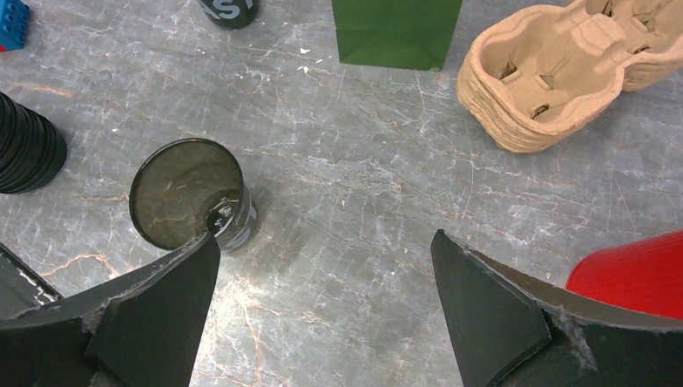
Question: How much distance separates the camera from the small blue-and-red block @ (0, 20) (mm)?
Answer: 429

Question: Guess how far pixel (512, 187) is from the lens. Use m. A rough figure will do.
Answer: 0.36

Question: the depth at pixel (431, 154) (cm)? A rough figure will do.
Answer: 37

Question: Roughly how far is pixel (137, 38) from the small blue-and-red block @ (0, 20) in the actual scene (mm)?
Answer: 157

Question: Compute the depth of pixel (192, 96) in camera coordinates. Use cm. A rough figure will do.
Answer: 41

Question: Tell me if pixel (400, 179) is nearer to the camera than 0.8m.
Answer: yes

